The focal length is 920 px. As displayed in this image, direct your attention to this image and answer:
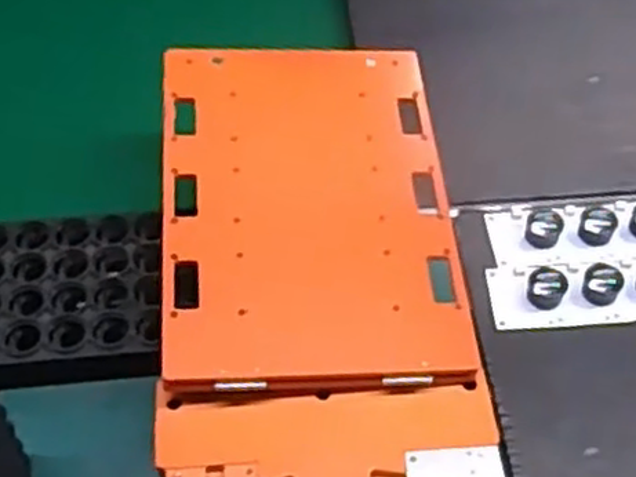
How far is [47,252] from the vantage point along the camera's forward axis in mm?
531

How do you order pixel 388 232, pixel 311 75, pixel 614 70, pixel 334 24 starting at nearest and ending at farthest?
pixel 388 232 < pixel 311 75 < pixel 614 70 < pixel 334 24

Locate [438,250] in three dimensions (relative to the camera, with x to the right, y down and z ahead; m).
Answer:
(0.066, 0.007, 0.503)

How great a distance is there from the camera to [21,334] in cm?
49.8

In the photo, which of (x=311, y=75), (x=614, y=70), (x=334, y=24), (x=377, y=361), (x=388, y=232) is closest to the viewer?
(x=377, y=361)

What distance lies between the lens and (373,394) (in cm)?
46.4

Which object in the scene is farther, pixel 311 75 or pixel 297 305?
pixel 311 75

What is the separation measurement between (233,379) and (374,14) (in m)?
0.362

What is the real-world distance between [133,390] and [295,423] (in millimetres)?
95

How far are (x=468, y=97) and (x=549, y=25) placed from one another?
103mm

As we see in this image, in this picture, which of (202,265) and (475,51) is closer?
(202,265)

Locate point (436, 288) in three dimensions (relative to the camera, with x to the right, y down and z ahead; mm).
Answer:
(63, 27, 487)

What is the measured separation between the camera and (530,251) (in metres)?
0.560

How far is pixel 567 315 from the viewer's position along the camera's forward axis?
530mm

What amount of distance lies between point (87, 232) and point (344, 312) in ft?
0.555

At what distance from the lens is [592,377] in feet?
1.666

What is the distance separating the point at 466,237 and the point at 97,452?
25.3cm

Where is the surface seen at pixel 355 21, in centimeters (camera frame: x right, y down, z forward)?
(2.8, -16.3, 69.9)

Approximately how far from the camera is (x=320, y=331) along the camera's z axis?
1.533 feet

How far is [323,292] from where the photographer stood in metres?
0.481

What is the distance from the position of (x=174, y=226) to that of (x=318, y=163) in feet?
0.304

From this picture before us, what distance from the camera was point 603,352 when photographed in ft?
1.697

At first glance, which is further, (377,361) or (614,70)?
(614,70)
